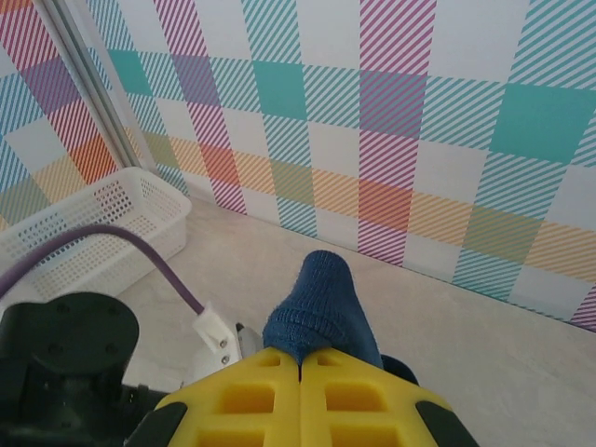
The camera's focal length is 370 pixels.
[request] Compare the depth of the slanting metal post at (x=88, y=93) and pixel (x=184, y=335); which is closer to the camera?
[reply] pixel (x=184, y=335)
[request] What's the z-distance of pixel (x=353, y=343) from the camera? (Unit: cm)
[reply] 8.9
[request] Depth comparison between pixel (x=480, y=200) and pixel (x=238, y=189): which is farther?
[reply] pixel (x=238, y=189)
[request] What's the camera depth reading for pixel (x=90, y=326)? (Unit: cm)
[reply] 21.2
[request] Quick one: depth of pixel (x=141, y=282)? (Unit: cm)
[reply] 69.9
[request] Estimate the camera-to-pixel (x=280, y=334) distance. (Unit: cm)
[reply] 8.2
